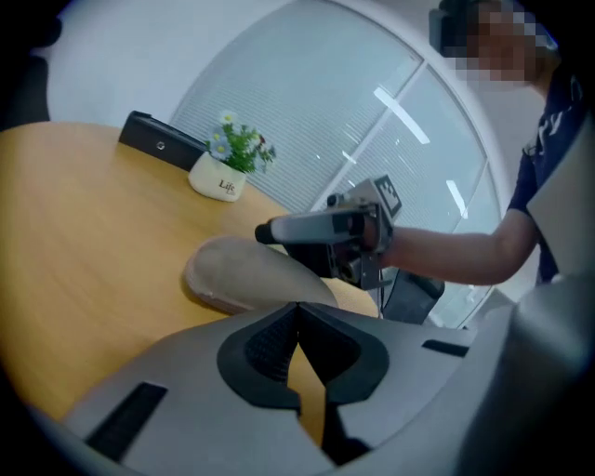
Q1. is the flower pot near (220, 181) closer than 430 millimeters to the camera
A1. yes

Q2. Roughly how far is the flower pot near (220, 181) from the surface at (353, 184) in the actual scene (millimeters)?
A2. 718 millimeters

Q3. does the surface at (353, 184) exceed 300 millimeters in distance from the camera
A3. yes

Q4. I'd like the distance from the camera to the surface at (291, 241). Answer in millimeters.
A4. 137 millimeters

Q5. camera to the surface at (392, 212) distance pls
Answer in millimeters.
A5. 161 millimeters

